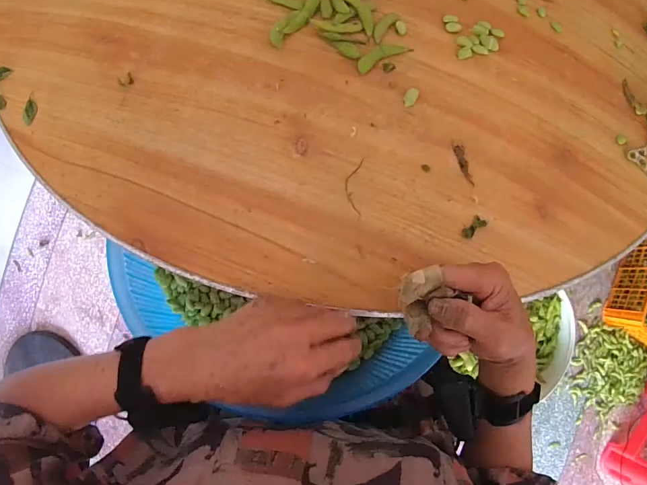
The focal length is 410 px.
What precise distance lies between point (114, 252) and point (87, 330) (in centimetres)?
84.8

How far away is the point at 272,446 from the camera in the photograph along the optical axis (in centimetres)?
28.8

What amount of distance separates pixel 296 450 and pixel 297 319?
10.5 centimetres

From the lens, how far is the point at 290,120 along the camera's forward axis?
1.185 ft

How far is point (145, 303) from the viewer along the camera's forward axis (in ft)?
1.361

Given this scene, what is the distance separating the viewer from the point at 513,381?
32.7cm

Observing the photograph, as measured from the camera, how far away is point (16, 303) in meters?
1.081

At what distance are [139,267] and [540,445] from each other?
1270 mm

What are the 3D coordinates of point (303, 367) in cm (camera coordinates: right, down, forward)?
(-1.3, 8.6, 27.7)

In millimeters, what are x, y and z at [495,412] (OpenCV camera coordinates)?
(164, 157, 341)

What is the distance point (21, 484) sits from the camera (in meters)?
0.190

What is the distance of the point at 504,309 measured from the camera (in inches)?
11.55

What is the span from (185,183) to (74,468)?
0.266 m

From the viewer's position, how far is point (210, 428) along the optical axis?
1.038 feet

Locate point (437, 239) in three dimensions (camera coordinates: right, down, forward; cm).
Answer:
(10.1, -0.3, 35.7)

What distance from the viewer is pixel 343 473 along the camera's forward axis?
0.276 meters

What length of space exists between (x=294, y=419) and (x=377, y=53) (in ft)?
1.138
